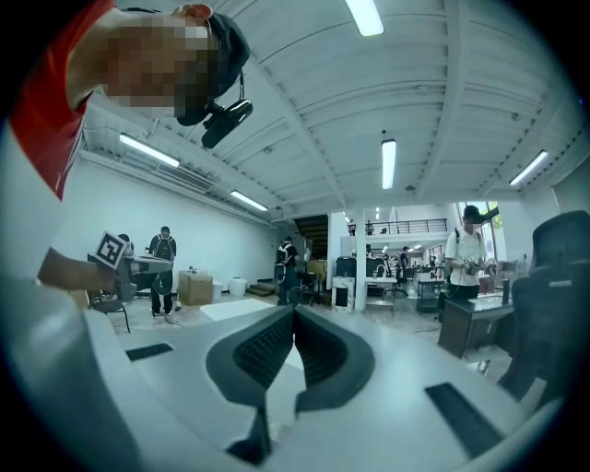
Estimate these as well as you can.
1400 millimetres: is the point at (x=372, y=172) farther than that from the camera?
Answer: yep
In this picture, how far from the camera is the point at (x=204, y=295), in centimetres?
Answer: approx. 269.3 centimetres
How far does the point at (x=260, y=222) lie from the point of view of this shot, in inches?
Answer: approx. 201.4 inches
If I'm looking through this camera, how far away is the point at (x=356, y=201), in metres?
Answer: approx. 3.691 metres
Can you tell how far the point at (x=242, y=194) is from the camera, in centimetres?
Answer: approx. 308.3 centimetres
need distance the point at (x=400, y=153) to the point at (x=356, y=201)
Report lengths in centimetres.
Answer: approx. 190.0 centimetres
